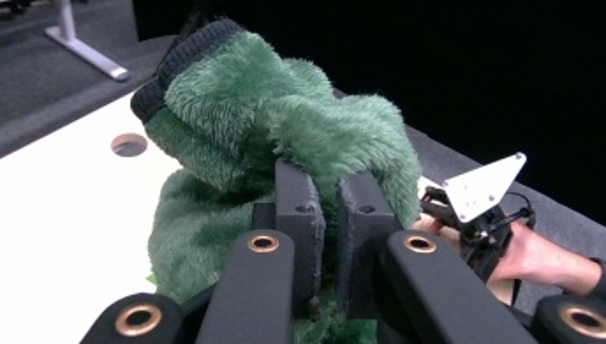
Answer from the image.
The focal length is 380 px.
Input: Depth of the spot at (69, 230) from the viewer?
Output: The spot at (69, 230) sits about 404 millimetres away.
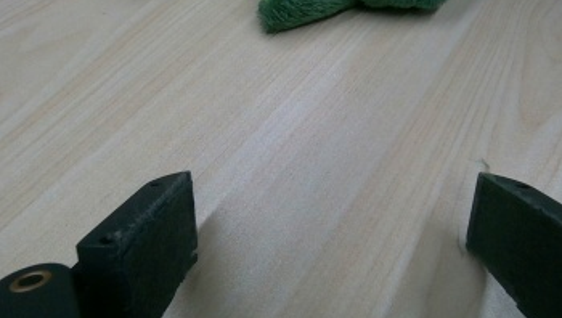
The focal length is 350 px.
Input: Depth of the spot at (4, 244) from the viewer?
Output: The spot at (4, 244) sits about 107 millimetres away.
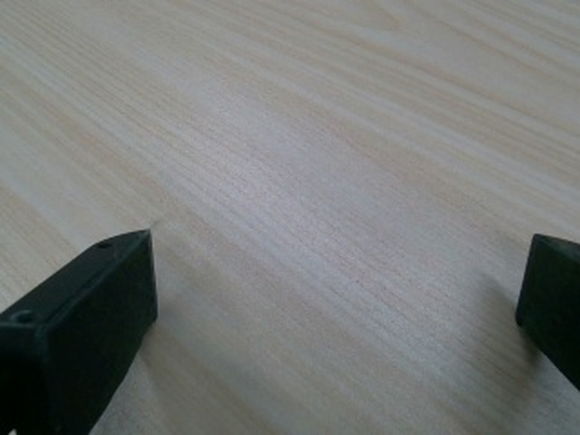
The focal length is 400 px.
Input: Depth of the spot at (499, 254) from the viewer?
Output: The spot at (499, 254) sits about 105 millimetres away.
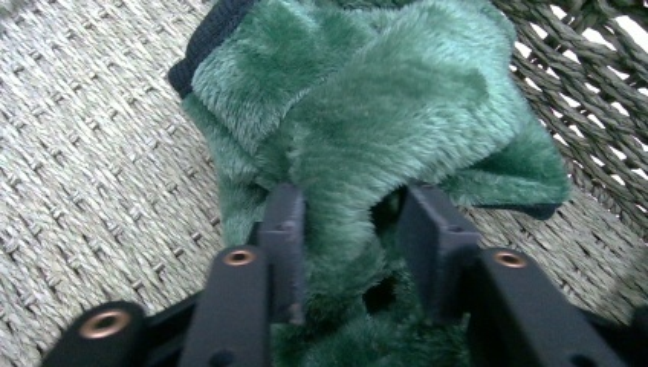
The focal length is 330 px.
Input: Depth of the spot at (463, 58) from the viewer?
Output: The spot at (463, 58) sits about 86 millimetres away.
